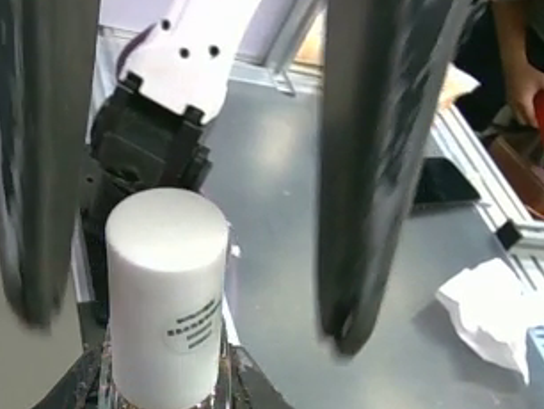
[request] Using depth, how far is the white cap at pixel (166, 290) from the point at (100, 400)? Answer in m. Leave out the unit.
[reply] 0.035
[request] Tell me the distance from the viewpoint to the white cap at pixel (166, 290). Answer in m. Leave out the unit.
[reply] 0.081
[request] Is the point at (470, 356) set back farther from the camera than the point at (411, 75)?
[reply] Yes
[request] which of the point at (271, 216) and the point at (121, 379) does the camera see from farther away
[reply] point at (271, 216)
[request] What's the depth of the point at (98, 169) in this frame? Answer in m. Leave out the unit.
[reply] 0.519
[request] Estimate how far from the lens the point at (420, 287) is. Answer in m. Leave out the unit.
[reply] 0.716
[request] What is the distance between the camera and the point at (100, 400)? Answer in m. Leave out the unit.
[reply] 0.105
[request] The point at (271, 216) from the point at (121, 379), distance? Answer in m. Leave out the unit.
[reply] 0.595
